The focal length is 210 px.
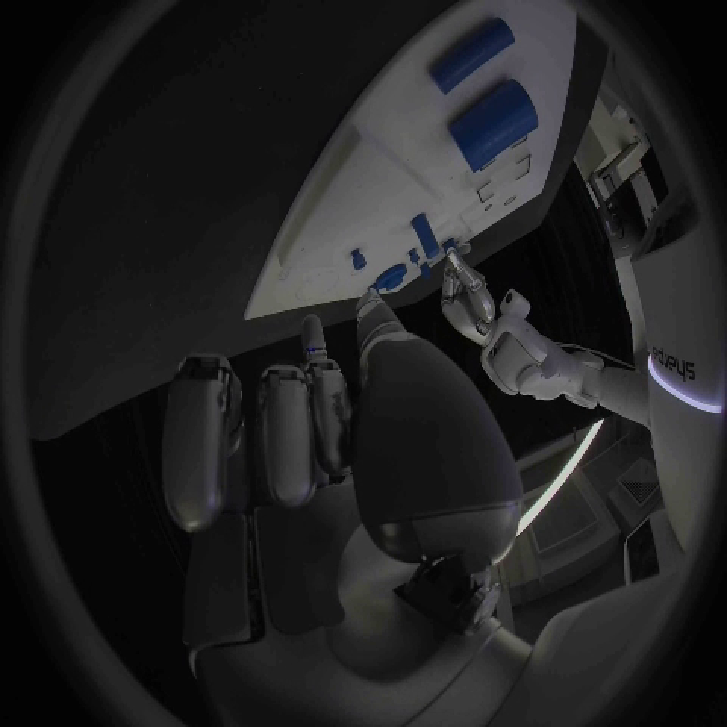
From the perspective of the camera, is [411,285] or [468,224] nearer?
[468,224]

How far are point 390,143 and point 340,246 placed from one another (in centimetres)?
8.6

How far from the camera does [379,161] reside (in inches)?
4.12

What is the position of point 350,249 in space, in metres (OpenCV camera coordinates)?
(-0.008, -0.090, 0.191)

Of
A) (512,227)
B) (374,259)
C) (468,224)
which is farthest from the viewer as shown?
(512,227)

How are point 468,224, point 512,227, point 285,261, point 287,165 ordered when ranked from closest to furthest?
1. point 287,165
2. point 285,261
3. point 468,224
4. point 512,227

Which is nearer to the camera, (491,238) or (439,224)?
(439,224)

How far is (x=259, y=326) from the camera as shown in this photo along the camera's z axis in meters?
0.295

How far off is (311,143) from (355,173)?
0.104 feet

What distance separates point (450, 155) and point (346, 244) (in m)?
0.118

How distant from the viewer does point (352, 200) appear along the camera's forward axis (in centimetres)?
12.9

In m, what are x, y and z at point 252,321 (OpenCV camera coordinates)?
(-0.153, -0.047, 0.268)

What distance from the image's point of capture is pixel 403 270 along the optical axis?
1.107 ft

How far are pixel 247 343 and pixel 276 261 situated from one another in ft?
0.661

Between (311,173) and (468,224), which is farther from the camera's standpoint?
(468,224)

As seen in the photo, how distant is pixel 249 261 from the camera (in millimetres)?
161

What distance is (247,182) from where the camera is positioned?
0.315 ft

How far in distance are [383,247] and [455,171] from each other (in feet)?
0.341

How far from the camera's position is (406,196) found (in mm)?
149

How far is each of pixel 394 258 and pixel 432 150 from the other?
0.177 m

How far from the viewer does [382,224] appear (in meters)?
0.176

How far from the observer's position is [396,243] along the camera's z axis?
22.1 cm

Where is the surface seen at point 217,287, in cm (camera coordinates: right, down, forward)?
(-13.7, -5.9, 16.4)
